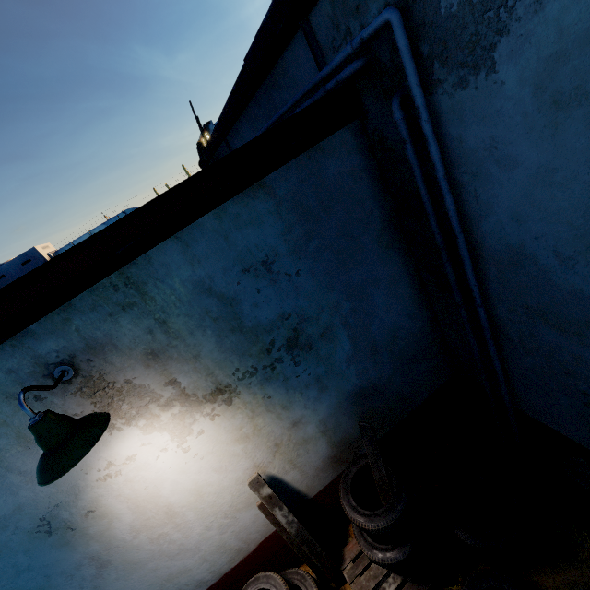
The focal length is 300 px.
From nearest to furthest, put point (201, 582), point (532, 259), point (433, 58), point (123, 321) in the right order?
point (433, 58) < point (532, 259) < point (123, 321) < point (201, 582)

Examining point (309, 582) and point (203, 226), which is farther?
point (309, 582)

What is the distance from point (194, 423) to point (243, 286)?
1305 millimetres

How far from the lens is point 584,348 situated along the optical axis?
2.00m

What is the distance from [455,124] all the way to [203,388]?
105 inches

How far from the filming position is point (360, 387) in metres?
3.22

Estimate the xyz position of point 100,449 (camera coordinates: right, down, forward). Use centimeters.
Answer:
(-156, 124, 237)

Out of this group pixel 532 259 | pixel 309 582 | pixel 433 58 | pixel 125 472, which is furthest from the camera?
pixel 309 582

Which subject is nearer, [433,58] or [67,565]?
[433,58]

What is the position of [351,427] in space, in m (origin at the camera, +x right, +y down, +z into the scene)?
(0.64, 1.49, 3.32)

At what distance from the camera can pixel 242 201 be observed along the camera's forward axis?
89.7 inches

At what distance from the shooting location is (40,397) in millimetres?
2117

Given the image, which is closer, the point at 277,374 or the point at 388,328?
the point at 277,374

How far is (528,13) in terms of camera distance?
125 cm

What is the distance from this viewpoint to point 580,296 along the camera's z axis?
181 centimetres

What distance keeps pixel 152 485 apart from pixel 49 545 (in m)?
0.86

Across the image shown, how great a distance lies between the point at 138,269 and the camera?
2.14 meters

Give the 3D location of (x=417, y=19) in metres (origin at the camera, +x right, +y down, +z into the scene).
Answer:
(0.68, -1.52, 1.63)

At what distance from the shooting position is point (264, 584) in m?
2.83

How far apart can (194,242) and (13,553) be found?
2.84m

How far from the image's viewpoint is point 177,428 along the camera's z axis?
2.56 metres

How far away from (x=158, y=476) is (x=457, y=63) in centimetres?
368

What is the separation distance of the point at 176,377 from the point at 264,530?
2.16 meters
